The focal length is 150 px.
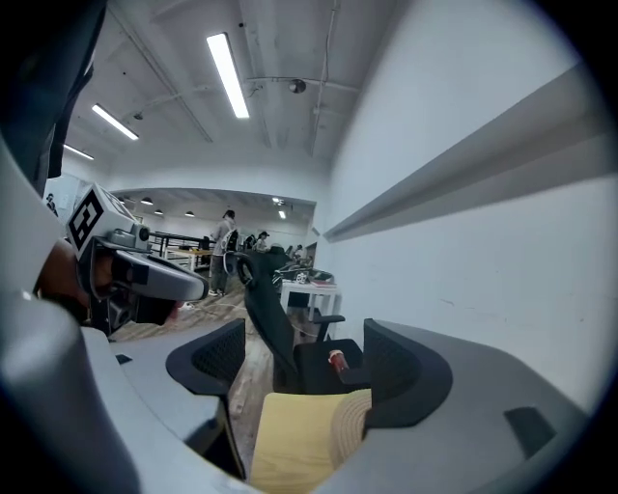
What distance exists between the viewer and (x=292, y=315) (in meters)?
2.274

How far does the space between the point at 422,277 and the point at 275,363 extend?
828mm

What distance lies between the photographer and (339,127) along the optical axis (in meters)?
1.889

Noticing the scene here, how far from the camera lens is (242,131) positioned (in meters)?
2.308

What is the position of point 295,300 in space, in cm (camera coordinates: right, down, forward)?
(-21.2, 96.3, 264.5)

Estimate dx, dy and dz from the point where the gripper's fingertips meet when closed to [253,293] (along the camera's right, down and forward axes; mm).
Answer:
(-196, 117, 418)

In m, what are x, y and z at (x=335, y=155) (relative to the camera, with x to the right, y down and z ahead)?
(0.497, -1.645, 2.310)

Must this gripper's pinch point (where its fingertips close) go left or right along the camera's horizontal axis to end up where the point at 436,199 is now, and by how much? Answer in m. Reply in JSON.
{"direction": "right", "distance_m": 0.589}

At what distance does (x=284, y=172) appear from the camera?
266.9 cm

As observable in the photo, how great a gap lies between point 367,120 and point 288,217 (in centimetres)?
426.8

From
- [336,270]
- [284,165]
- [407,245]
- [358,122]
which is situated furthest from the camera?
[284,165]

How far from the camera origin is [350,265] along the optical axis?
58.30 inches

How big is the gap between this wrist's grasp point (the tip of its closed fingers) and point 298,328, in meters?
2.098

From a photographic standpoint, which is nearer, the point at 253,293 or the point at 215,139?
the point at 253,293

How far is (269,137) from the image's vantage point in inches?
93.82

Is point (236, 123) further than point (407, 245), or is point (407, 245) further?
point (236, 123)

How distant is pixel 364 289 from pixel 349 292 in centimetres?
32.0

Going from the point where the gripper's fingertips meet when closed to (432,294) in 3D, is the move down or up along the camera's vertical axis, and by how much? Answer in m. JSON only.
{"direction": "down", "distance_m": 0.139}

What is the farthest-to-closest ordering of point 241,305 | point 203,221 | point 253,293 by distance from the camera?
point 203,221, point 241,305, point 253,293

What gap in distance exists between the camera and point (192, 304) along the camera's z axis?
6.188 feet

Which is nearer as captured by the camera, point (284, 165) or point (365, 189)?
point (365, 189)

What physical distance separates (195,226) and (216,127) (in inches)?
144.41

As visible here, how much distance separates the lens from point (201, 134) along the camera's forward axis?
2.233 meters

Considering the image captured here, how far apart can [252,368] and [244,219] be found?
474.6 cm

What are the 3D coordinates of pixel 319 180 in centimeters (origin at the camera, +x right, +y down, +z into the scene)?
(23.2, -133.9, 272.1)

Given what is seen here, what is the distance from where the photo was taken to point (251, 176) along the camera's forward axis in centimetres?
261.6

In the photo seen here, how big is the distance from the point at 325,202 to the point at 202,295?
9.153 ft
